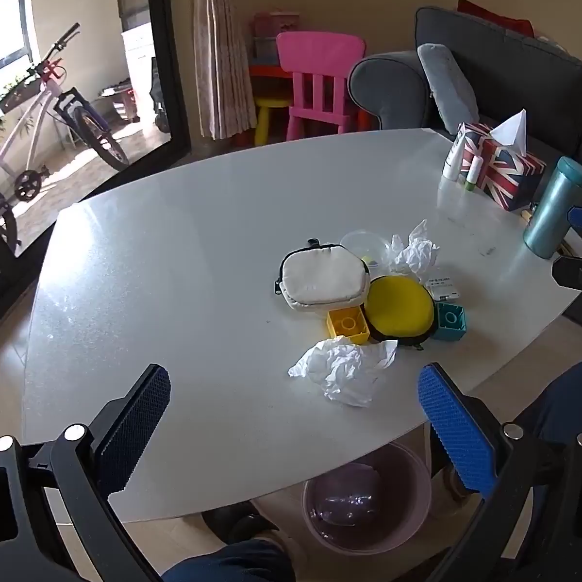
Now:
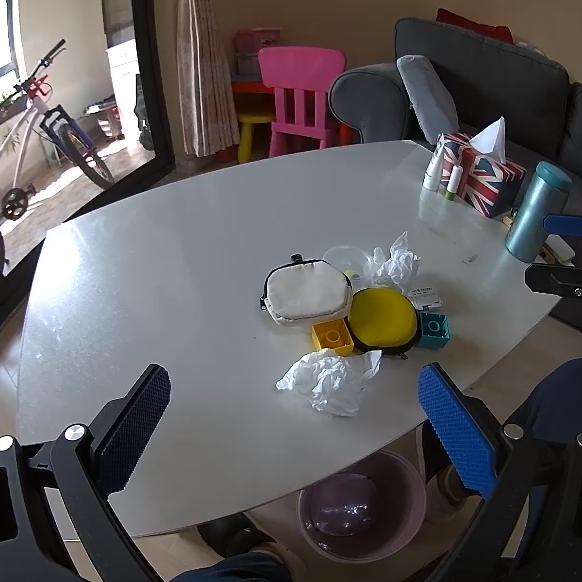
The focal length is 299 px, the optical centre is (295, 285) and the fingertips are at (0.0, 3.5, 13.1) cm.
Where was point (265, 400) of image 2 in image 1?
[276, 388]
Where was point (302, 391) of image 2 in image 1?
[315, 379]
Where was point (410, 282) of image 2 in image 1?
[428, 271]
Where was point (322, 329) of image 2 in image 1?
[338, 315]
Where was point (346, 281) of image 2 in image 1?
[364, 268]
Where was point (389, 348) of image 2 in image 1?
[405, 338]
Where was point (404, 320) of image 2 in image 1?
[421, 310]
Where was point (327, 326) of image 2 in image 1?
[343, 313]
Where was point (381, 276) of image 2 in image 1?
[399, 264]
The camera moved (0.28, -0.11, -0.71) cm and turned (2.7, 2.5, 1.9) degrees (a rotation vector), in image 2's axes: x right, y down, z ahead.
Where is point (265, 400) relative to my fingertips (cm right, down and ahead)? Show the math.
In image 1: (276, 388)
Lens distortion: small
With the camera's turn undone = (276, 388) rotated by (-2.7, -2.5, -1.9) degrees = (266, 405)
Shift in y = 405 - 400 = 5 px, too small to triangulate
Depth by eye ~ 25.3 cm
Right of the camera ~ -2.7 cm
Down from the camera ~ 10.3 cm
Offset = (right, down, depth) - fingertips = (-2.7, 10.3, 25.3) - (0.0, 3.5, 13.1) = (-2.7, 6.8, 12.2) cm
Would the fingertips close on that exact spot? no
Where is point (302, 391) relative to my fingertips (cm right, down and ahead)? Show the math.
In image 1: (315, 379)
Lens distortion: small
With the camera's turn undone = (315, 379) rotated by (-2.7, -2.5, -1.9) degrees = (306, 394)
Shift in x = 306 - 302 = 4 px, too small to triangulate
Depth by eye ~ 25.2 cm
Right of the camera ~ 0.7 cm
Down from the camera ~ 9.3 cm
Offset = (right, down, depth) - fingertips = (0.7, 9.3, 25.2) - (0.0, 3.5, 13.1) = (0.7, 5.8, 12.1) cm
Would the fingertips close on that exact spot? no
